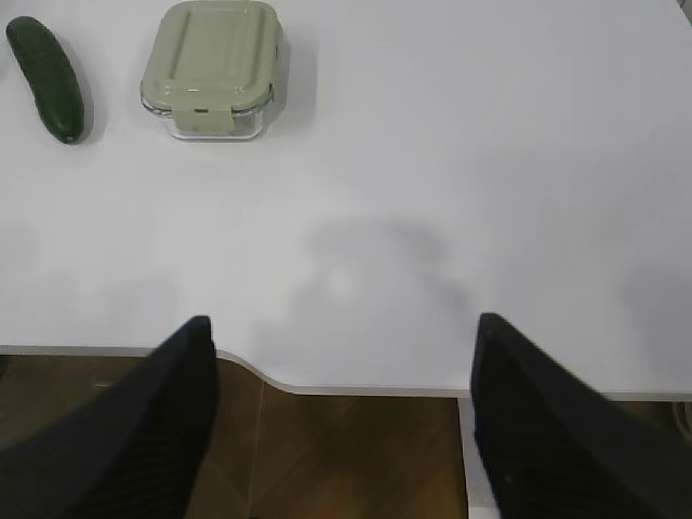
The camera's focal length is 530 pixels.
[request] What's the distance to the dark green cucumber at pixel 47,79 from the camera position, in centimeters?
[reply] Close to 45.8 cm.
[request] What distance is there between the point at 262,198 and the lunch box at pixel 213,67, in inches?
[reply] Best guess: 4.5 in.
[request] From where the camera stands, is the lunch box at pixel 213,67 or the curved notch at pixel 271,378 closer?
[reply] Should be the curved notch.
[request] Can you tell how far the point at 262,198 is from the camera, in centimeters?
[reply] The camera is 42.8 cm from the point at 262,198.
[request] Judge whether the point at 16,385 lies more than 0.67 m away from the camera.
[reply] yes
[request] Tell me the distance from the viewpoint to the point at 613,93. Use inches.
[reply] Around 19.6 in.
